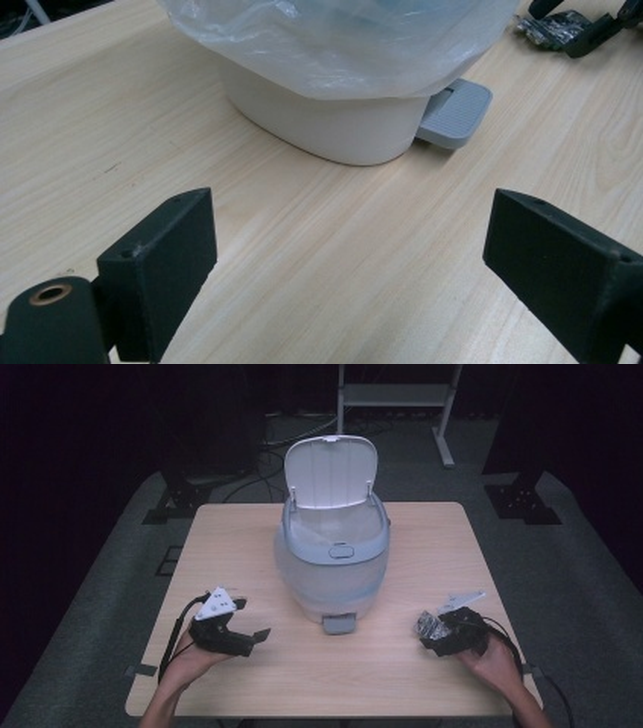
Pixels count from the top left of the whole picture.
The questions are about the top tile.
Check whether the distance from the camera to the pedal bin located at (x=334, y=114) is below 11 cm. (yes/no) no
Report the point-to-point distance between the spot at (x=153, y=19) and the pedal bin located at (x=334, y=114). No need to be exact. 30 cm
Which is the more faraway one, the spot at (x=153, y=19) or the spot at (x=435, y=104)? the spot at (x=153, y=19)
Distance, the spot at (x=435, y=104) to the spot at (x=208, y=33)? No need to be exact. 16 cm
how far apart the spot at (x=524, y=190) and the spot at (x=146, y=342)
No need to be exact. 24 cm
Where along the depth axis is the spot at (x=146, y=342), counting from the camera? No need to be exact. 7 cm
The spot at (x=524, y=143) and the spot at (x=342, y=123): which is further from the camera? the spot at (x=524, y=143)
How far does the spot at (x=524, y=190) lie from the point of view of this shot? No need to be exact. 23 cm
